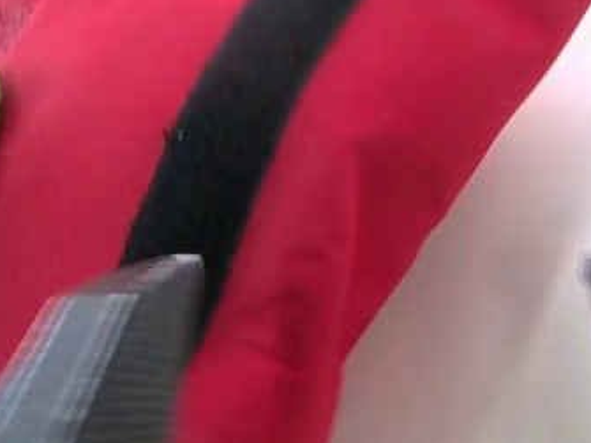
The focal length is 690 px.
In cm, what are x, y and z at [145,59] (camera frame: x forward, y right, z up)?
(15.3, -3.3, 3.6)

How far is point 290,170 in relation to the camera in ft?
0.41

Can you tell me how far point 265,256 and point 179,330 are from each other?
0.03 meters

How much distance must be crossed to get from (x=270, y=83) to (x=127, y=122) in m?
0.04

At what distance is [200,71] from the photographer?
140 millimetres

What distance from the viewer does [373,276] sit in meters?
0.13

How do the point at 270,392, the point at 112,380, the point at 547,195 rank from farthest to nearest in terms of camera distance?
the point at 547,195 → the point at 270,392 → the point at 112,380

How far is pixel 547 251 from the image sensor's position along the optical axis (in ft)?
0.53

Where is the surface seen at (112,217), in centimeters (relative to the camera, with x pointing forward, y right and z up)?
(13.9, -3.6, 0.1)

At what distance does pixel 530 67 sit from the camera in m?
0.14

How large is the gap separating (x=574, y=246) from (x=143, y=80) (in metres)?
0.10

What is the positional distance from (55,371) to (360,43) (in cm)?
9.0

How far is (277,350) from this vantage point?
12.1cm

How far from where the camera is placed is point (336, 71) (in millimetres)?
131

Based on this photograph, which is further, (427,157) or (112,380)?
(427,157)

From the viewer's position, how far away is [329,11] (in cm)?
13.6

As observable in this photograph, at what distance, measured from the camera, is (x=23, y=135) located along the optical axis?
0.540 ft

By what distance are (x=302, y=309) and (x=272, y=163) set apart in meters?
0.03

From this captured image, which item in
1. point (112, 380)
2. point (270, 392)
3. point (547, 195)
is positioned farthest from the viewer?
point (547, 195)

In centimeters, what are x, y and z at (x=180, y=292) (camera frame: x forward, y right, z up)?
(10.1, -1.7, -1.0)

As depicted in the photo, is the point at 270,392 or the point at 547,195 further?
the point at 547,195
